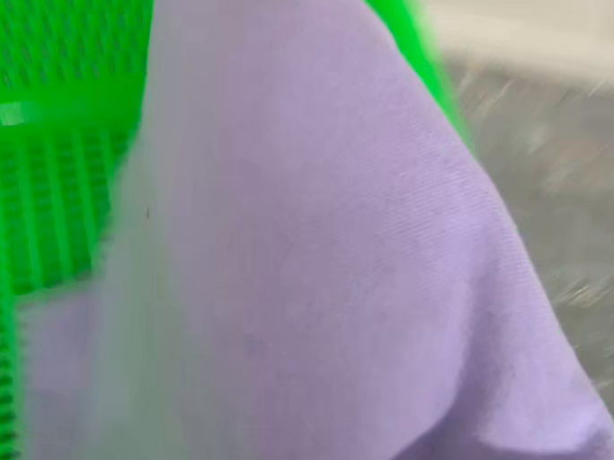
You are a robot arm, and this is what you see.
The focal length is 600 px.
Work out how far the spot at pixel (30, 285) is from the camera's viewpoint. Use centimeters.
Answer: 25.1 centimeters
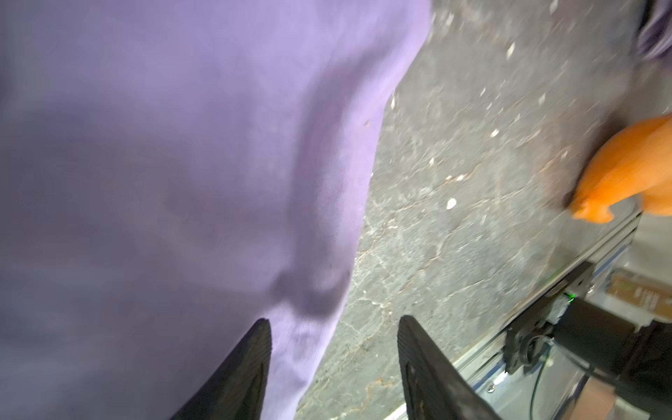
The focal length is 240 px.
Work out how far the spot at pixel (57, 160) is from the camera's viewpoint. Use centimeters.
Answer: 6.7 centimeters
